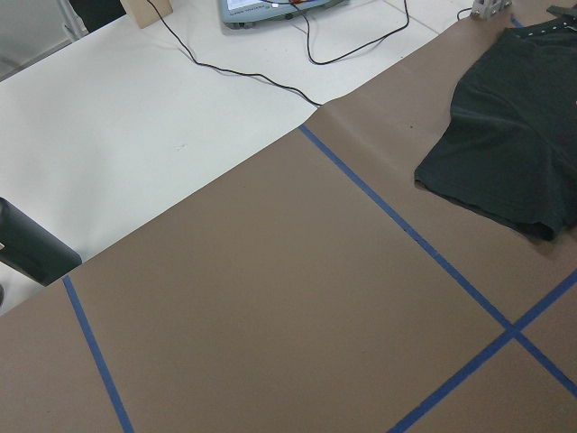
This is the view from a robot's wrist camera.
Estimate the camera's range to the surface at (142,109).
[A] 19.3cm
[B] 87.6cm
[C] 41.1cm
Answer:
[B] 87.6cm
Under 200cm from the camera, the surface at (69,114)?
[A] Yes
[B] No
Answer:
[A] Yes
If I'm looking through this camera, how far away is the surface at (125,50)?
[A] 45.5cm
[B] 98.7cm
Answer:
[B] 98.7cm
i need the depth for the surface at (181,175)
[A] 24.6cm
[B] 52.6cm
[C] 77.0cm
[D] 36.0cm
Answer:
[C] 77.0cm
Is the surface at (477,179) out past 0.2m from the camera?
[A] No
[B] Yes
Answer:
[B] Yes
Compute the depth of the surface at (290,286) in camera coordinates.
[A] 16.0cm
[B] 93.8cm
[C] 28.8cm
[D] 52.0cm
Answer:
[D] 52.0cm
